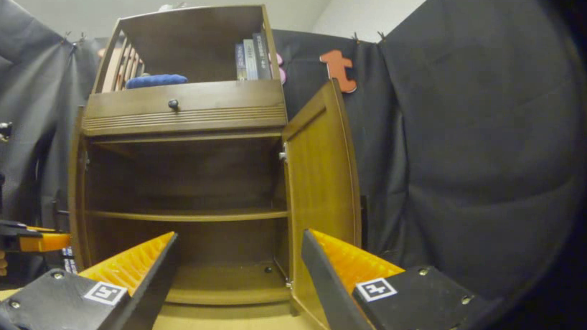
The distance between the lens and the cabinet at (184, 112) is 49.6 cm.
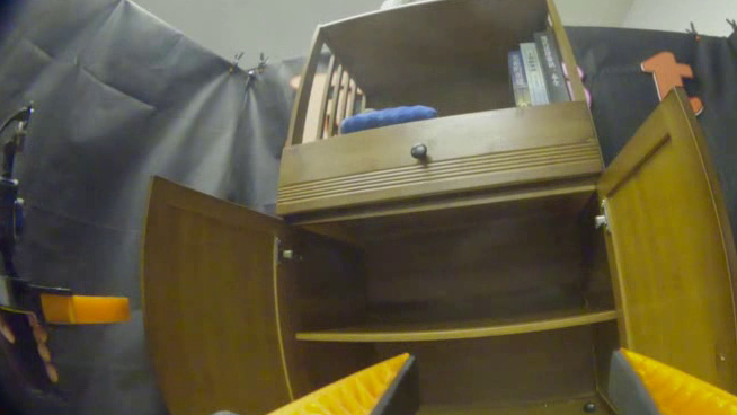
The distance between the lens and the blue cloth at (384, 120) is 64.4 cm.
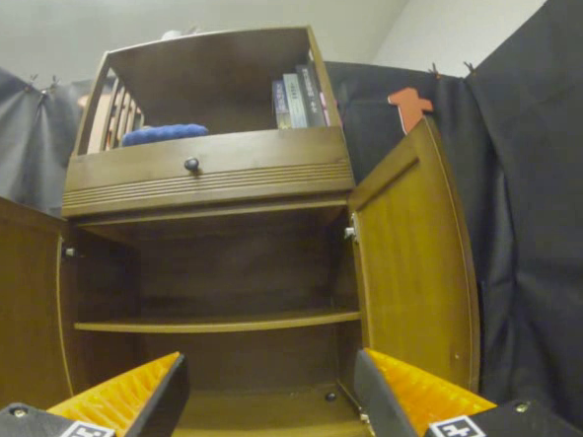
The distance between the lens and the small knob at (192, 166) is 51.7 cm.
